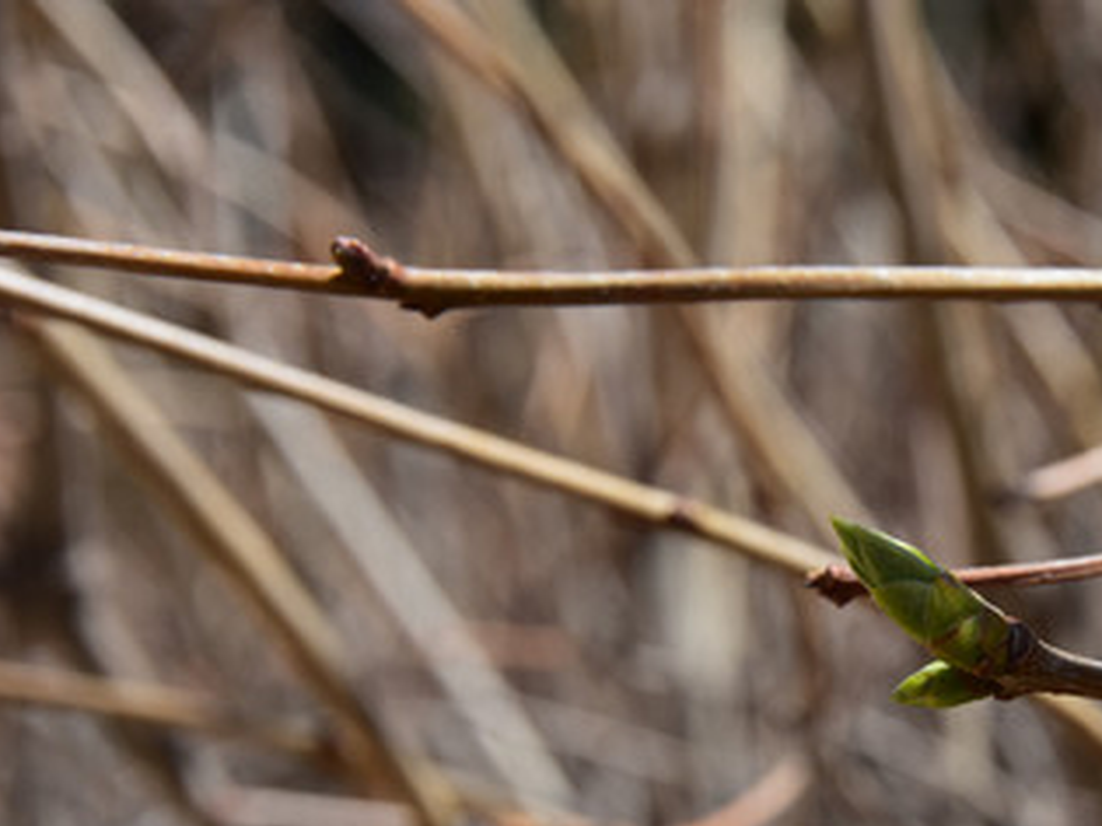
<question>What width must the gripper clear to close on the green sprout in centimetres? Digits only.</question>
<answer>0.8</answer>
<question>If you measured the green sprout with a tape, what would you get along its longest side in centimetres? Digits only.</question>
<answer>1.5</answer>
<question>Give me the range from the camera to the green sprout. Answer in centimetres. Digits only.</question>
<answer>20.1</answer>
